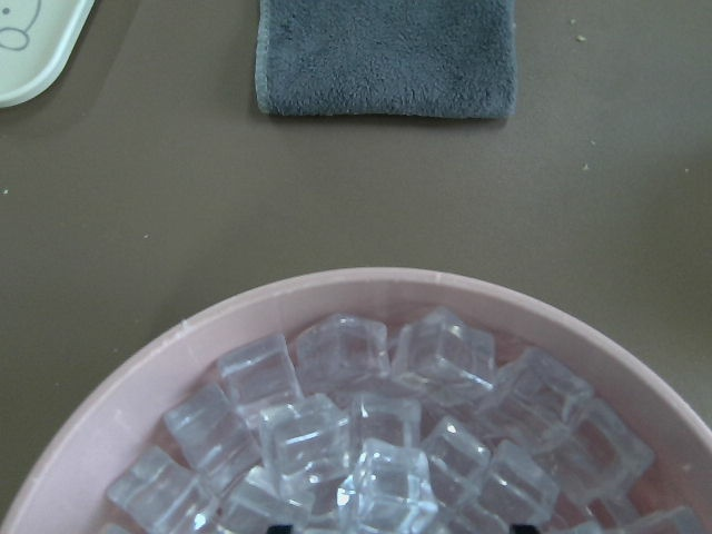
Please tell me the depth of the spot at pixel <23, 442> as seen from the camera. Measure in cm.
22.8
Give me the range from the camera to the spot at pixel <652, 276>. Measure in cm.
23.4
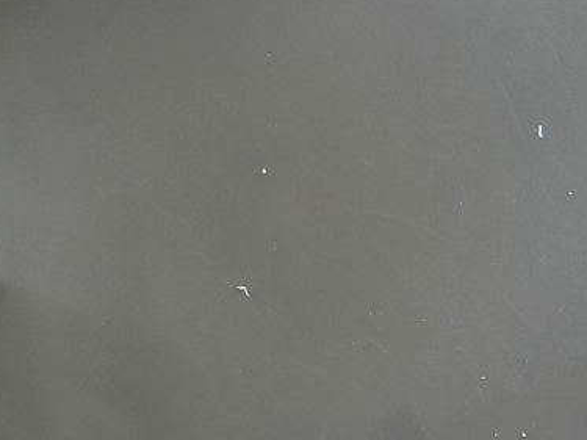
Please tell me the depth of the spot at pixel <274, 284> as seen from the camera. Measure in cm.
36.1
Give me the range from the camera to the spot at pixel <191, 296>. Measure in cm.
36.1
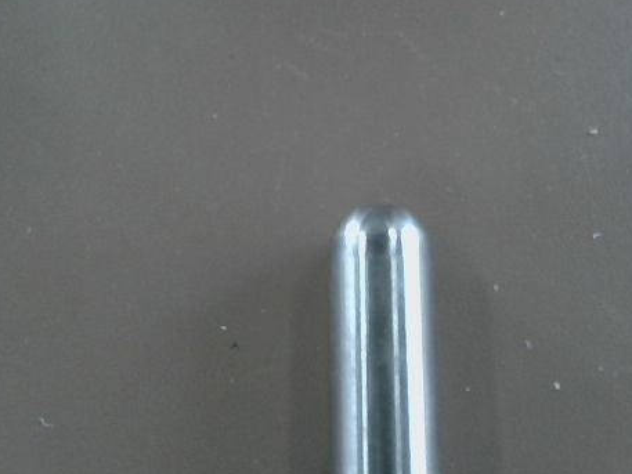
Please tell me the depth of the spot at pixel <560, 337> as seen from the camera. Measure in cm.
15.7
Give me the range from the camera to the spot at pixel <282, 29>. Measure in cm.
17.0
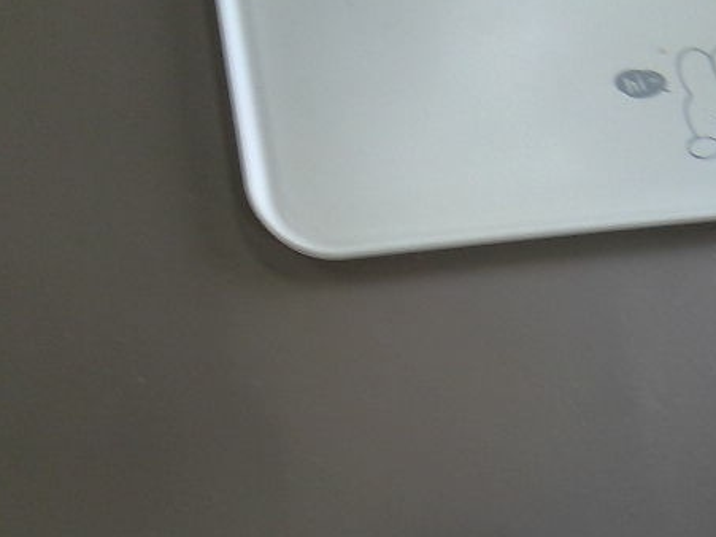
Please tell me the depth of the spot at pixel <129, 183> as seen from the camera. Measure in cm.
33.0
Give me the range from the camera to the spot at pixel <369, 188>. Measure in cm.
33.8
